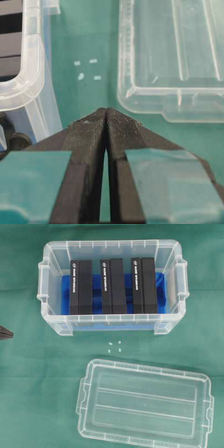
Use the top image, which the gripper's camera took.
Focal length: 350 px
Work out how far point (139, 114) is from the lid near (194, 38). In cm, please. ~13.8 cm
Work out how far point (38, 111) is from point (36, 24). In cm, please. ~6.6 cm
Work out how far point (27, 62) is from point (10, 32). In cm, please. ~11.0 cm
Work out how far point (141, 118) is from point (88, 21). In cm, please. ~17.6 cm
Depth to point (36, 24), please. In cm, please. Looks like 26.1 cm.
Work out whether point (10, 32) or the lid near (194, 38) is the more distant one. The lid near (194, 38) is deeper.
